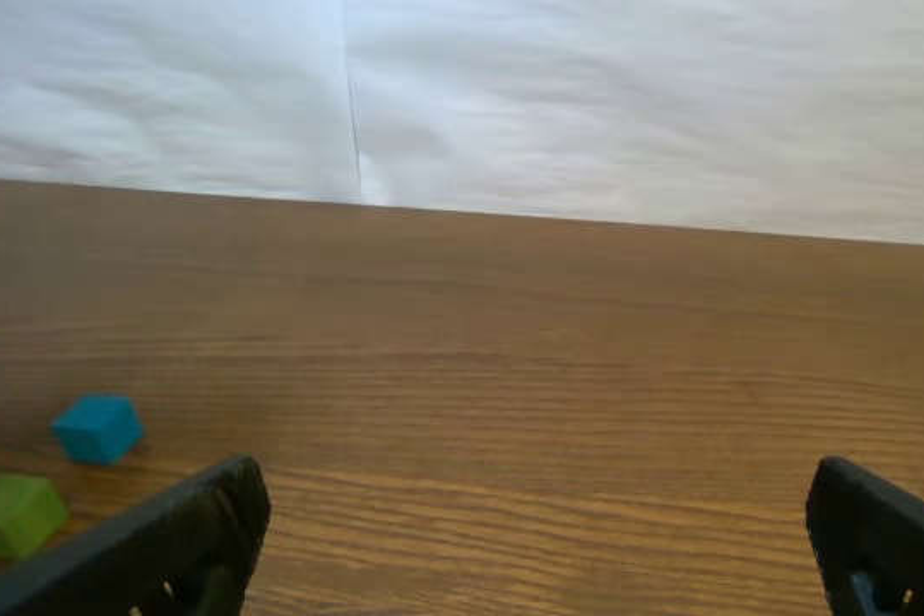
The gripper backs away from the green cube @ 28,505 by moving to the right.
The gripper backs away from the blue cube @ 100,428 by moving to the right.
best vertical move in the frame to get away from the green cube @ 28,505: up
